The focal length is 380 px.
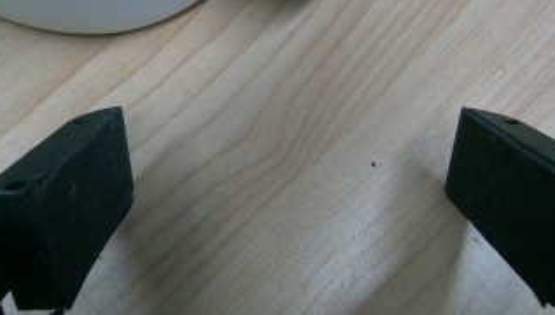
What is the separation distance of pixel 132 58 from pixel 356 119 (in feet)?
0.229

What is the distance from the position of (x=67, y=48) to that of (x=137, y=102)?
0.101ft

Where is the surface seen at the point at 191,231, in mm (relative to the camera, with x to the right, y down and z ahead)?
(-22, 19, 95)

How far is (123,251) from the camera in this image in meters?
0.093

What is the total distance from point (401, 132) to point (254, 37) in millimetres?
53

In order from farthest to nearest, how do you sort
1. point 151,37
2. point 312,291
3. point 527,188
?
point 151,37 → point 312,291 → point 527,188

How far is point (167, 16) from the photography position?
0.114 m

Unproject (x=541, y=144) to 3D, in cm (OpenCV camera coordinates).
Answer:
(4.6, -0.2, 6.8)

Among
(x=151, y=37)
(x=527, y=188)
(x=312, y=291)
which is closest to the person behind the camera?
(x=527, y=188)

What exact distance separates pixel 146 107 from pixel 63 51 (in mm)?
34

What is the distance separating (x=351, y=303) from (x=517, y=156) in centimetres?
4.8

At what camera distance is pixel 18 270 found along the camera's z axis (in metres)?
0.059

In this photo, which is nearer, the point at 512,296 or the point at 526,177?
the point at 526,177

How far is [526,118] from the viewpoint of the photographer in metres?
0.112

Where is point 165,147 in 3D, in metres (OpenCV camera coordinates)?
(-0.031, -0.003, 0.103)

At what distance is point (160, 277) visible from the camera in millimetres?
91

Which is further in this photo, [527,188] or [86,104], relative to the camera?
[86,104]

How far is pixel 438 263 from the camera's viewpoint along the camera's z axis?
9.5 centimetres

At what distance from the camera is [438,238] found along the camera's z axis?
0.098 m

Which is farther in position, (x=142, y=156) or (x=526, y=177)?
(x=142, y=156)

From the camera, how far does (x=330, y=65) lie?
0.115 meters

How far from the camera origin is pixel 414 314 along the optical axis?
91 millimetres

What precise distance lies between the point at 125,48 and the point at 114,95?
17mm
